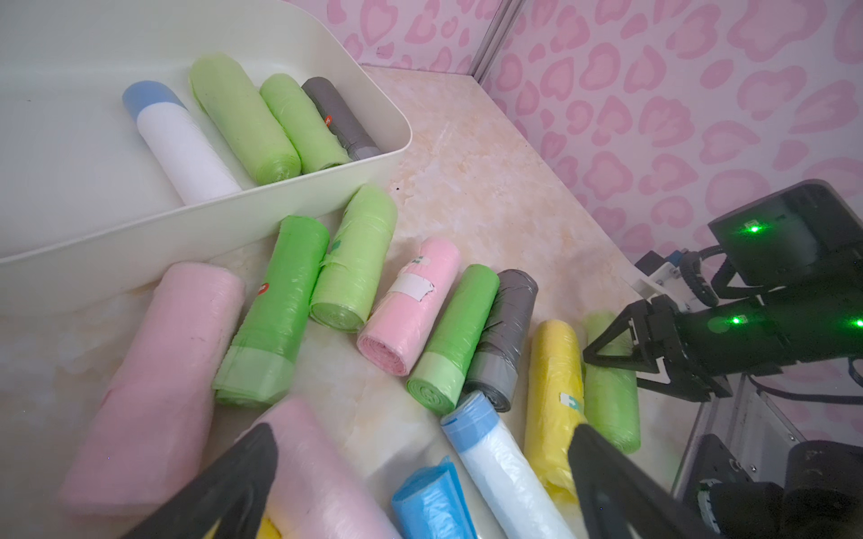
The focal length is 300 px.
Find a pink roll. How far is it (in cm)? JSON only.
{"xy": [136, 463], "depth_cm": 15.1}
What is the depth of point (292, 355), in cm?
21.7
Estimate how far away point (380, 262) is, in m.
0.278
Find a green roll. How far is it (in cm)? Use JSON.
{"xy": [436, 382], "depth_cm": 24.0}
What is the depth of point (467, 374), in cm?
26.6
